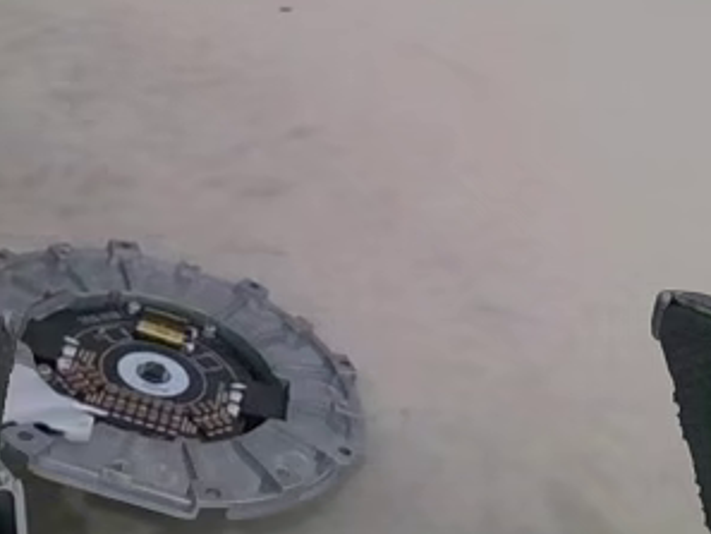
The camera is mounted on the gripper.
I want to know how far pixel (10, 130) is from pixel (472, 307). (Unit: mm) ~165 millimeters
Using depth, how far is pixel (379, 492) from pixel (73, 326) (mm)? Estimated: 75 millimeters.
From the camera, how far is pixel (10, 130) (mm)? Maybe 306 millimeters.
How far off is pixel (235, 63) from whoever took this picture (mm)? Somewhere near 369 millimeters.
Need depth of pixel (417, 314) from the camera. (Unit: mm) It's 253 millimeters away.
Pixel (87, 271) — depth (mm)? Roughly 214 millimeters.
Can you tell how far pixel (379, 492) is from the camera (mm)? 201 millimeters.
